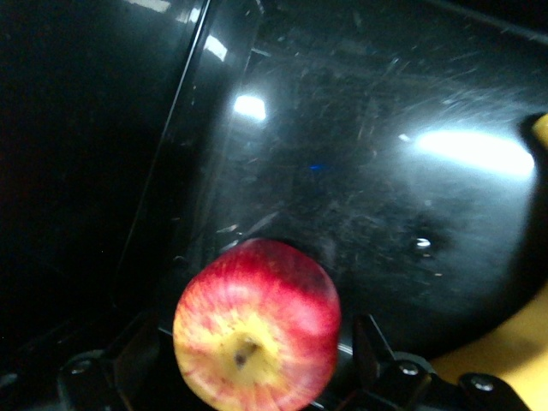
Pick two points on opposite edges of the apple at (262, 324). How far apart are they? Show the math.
Physical size ≈ 6.5 cm
Opposite edges: (173, 324), (339, 324)
Apparent size = 339 − 173 = 166 px
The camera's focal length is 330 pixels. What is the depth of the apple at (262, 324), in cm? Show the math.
Distance = focal length × physical size ÷ apparent size = 330 × 6.5 ÷ 166 = 12.9 cm
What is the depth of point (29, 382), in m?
0.105
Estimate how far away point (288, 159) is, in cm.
17.5
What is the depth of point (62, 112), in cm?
11.6
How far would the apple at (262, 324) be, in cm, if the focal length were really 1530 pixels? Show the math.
Distance = focal length × physical size ÷ apparent size = 1530 × 6.5 ÷ 166 = 59.9 cm
